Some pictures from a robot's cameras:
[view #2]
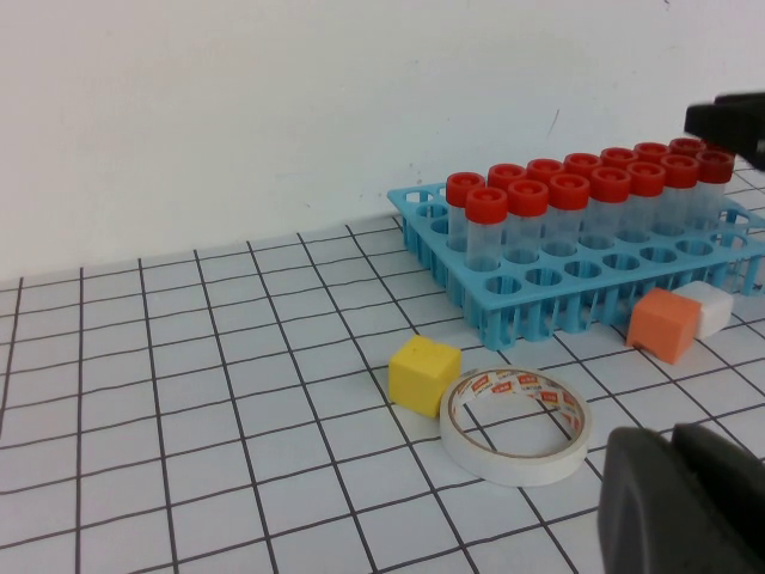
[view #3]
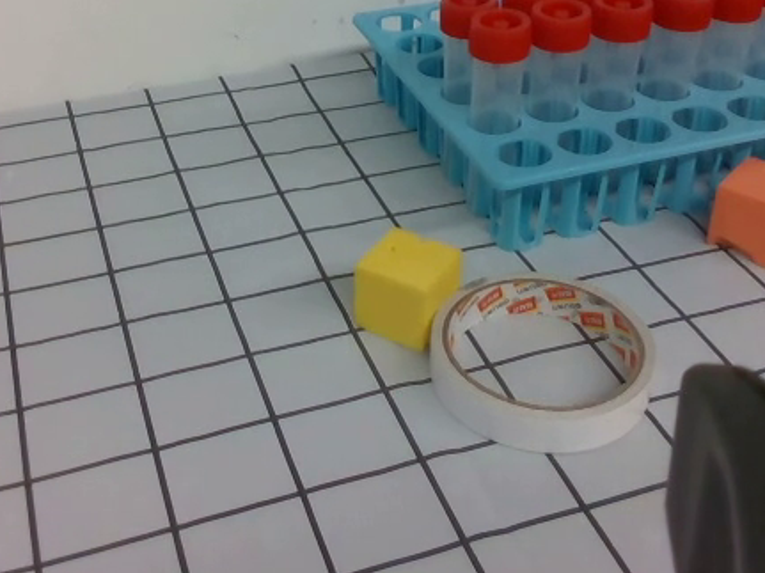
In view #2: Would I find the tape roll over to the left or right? Right.
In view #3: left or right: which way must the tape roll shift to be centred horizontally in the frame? Left.
